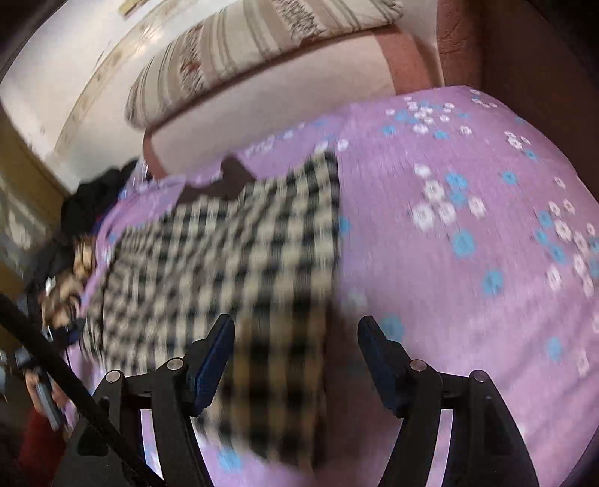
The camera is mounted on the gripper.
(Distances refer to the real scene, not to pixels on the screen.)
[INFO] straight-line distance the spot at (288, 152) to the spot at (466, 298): 34.4 cm
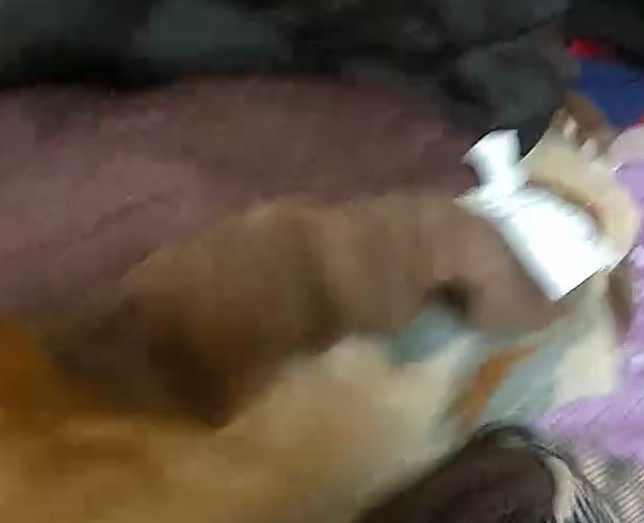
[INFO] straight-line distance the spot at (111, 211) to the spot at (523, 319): 9.5 cm
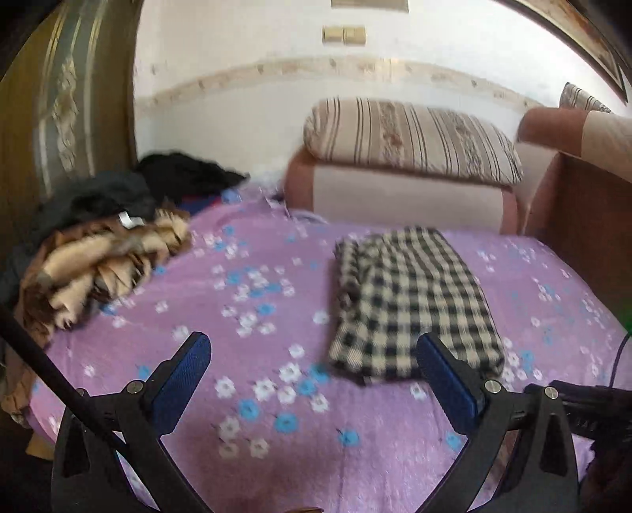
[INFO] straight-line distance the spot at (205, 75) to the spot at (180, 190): 63.6 cm
